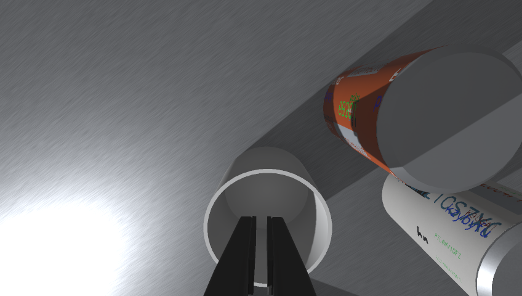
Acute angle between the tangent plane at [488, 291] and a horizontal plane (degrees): 44 deg
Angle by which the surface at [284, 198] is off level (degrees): 0 deg
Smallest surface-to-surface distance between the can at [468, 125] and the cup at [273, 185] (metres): 0.035 m
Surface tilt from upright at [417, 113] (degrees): 90 deg
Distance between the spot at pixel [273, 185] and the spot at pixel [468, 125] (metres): 0.159 m
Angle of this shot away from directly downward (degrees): 12 deg
